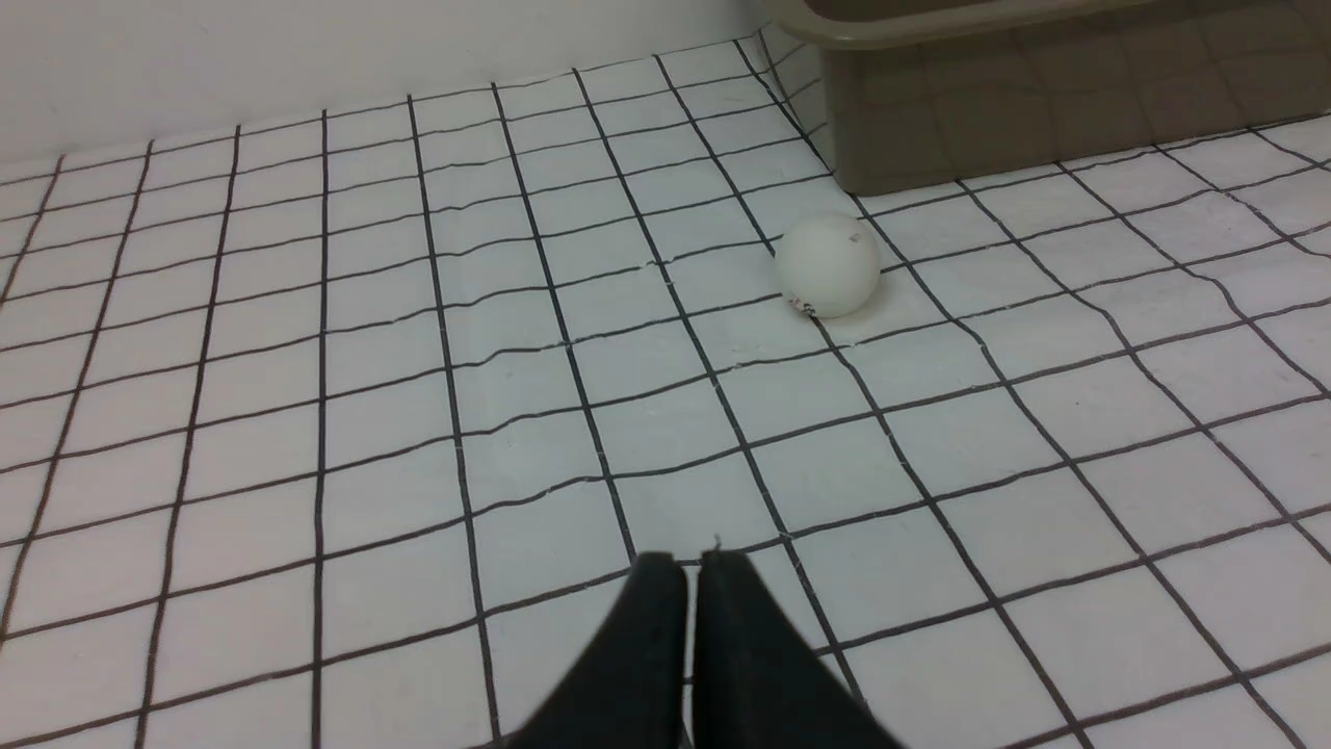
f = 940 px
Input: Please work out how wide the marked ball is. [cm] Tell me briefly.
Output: The marked ball is roughly 4.0 centimetres across.
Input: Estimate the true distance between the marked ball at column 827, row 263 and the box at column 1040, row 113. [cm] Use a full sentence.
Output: The distance separating the marked ball and the box is roughly 13.4 centimetres.
